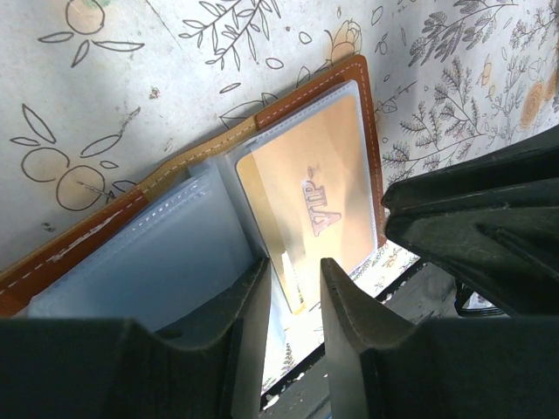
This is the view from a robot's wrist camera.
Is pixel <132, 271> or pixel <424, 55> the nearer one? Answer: pixel <132, 271>
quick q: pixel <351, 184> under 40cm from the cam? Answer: yes
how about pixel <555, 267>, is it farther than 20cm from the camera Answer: no
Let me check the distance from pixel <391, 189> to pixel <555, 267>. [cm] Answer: around 6.8cm
